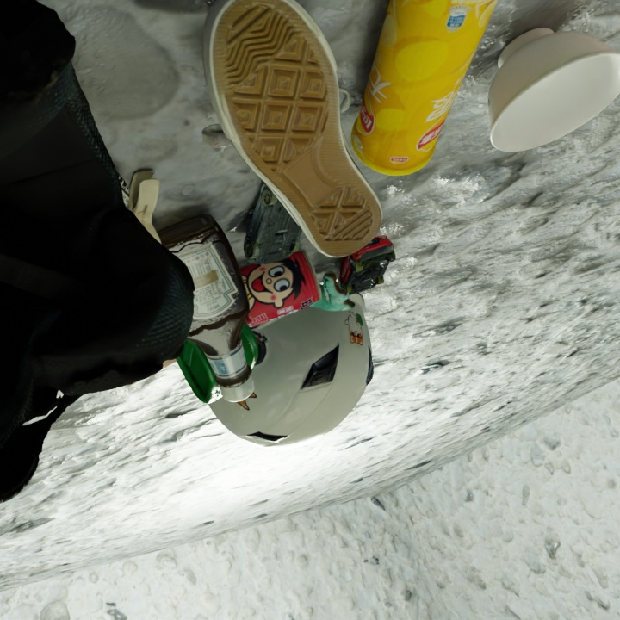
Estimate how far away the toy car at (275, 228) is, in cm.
76.8
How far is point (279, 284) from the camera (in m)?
0.849
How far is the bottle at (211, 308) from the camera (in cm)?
77.9
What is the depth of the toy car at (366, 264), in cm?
92.7
